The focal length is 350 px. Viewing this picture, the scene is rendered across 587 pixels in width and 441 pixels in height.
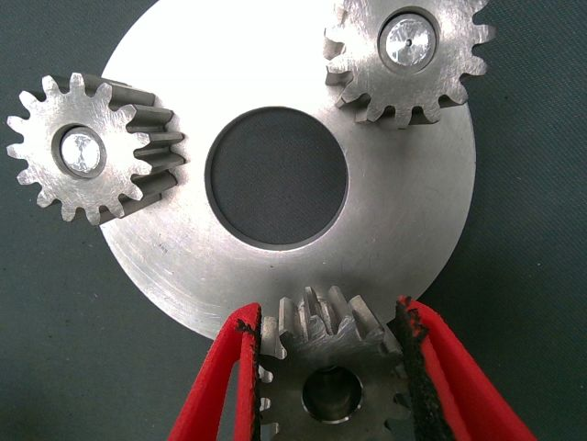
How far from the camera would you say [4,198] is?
0.453 ft

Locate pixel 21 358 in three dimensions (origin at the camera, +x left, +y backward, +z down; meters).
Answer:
(0.123, -0.154, 0.063)

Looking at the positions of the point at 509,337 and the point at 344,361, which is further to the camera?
the point at 509,337

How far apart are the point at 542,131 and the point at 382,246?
0.070 m

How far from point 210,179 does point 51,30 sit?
0.075 m

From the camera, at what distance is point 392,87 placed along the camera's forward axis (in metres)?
0.091

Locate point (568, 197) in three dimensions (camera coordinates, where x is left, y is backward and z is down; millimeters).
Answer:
(-99, -129, -6)

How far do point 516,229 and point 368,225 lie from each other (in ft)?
0.189

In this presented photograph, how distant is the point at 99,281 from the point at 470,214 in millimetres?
149

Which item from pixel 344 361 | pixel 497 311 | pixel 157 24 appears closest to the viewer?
pixel 344 361

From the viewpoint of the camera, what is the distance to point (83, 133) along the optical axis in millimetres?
98

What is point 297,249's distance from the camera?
13.0cm

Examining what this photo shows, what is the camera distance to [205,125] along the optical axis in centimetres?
12.1

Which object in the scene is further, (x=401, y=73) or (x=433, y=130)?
(x=433, y=130)

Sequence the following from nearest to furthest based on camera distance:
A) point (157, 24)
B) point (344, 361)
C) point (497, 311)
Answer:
point (344, 361) → point (157, 24) → point (497, 311)

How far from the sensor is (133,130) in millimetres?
99

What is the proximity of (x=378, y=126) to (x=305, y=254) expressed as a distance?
52 millimetres

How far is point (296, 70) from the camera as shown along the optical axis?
0.115 metres

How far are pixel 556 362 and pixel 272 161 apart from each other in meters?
0.143

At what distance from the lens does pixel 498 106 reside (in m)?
0.122

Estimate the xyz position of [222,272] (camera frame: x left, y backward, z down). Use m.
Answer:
(0.029, -0.133, 0.022)

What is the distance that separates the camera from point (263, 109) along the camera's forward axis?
0.122 m

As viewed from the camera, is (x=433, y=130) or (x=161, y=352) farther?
(x=161, y=352)
